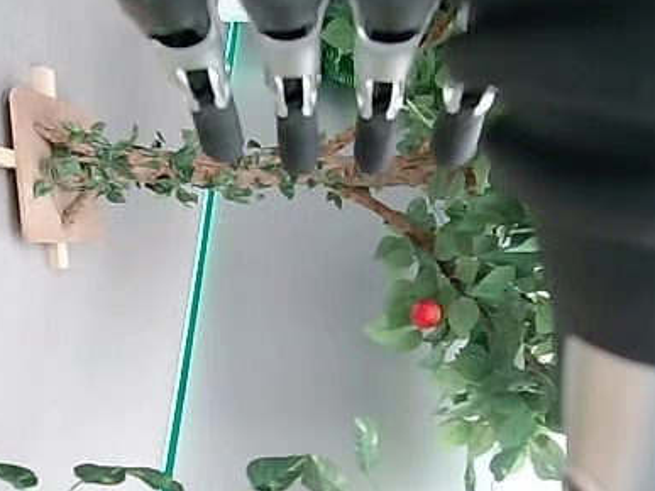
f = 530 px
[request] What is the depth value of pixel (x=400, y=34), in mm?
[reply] 133 millimetres.
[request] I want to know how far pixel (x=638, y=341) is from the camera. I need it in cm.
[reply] 5.7 centimetres.
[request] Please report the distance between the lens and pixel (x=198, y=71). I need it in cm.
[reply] 13.9 centimetres.
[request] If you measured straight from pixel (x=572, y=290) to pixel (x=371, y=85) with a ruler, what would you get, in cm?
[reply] 11.2 centimetres.
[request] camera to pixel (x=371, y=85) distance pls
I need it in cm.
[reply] 16.1 centimetres.
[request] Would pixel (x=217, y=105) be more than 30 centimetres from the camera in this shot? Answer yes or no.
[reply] No.
